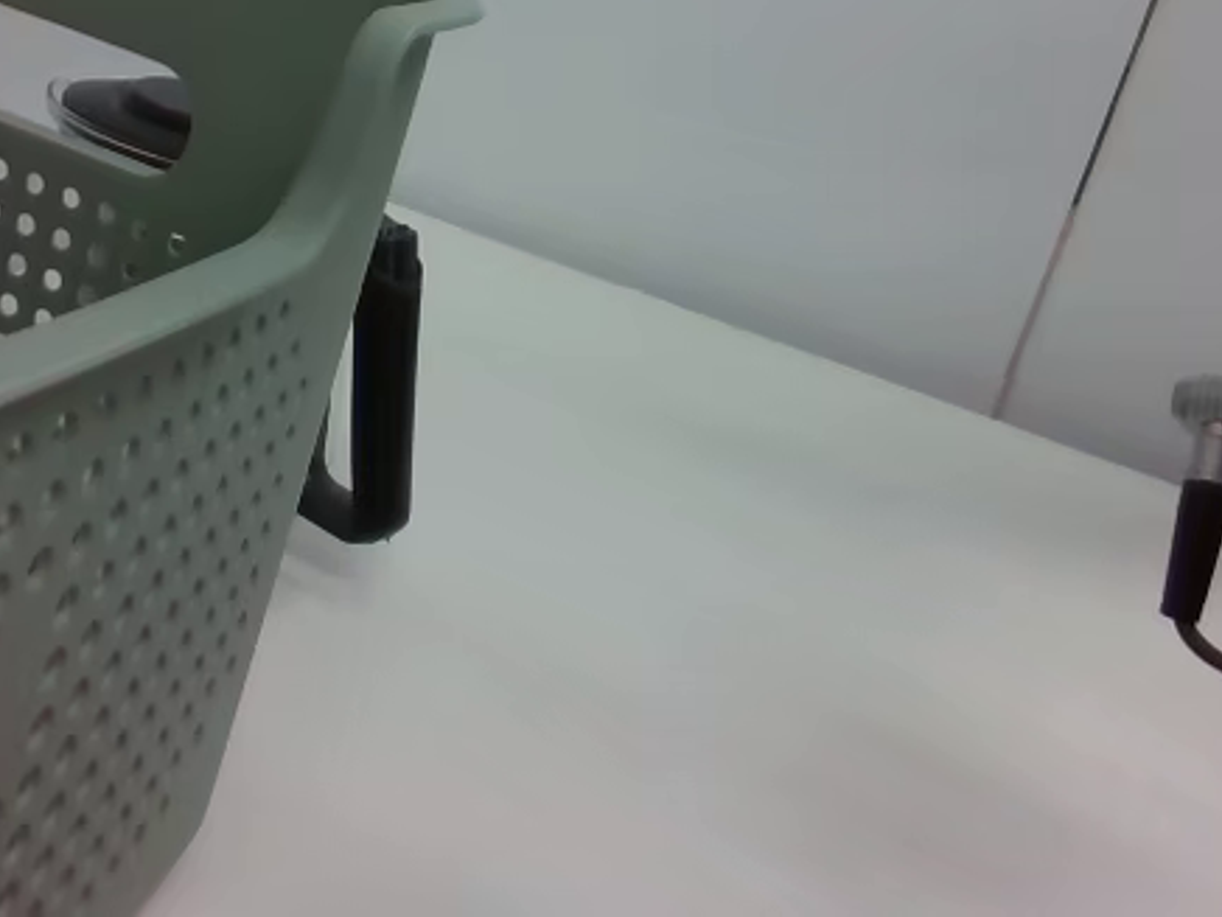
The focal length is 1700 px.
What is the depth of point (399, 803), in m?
0.399
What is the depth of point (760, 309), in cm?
84.7
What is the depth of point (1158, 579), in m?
0.658
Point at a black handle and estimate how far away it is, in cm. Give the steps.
Location: (365, 511)
Edge pixels: (345, 542), (421, 263)
Size in the image = √((421 − 345)² + (542 − 263)²) = 289 px
True size ≈ 8.0 cm
Depth = focal length × true size ÷ size in the image = 1700 × 8.0 ÷ 289 = 47.1 cm
